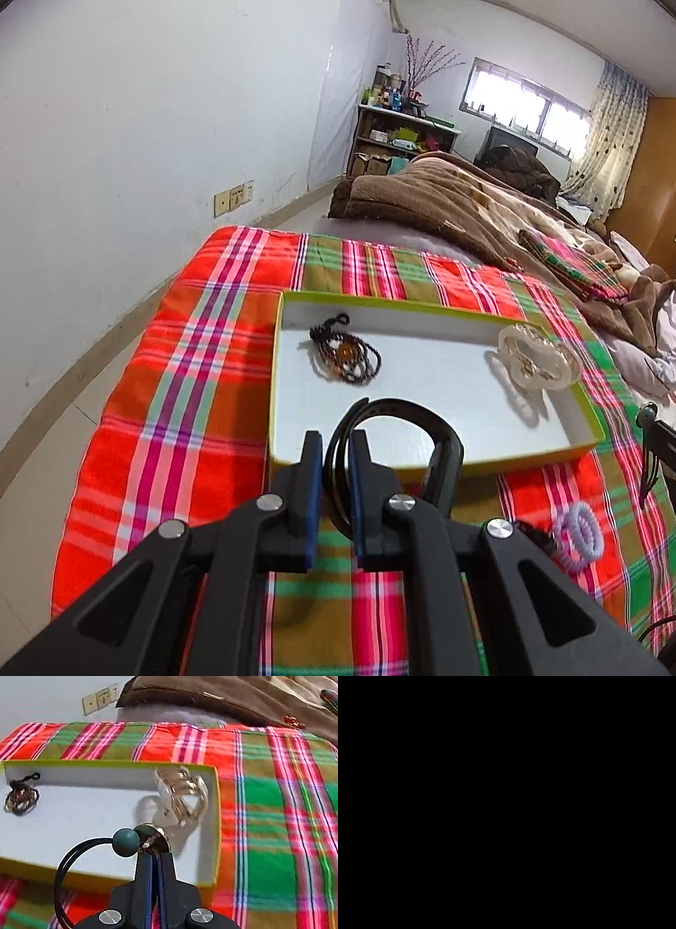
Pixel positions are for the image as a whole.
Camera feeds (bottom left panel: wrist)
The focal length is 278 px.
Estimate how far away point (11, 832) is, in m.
0.27
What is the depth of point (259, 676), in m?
0.63
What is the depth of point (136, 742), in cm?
39.2
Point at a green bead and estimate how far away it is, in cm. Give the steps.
Position in the image: (127, 840)
Edges: (111, 842), (140, 842)
Span in pixels = 140 - 111 = 29 px
Real span ≈ 1.3 cm
Depth = focal length * real span / span in pixels = 278 * 1.3 / 29 = 12.5 cm
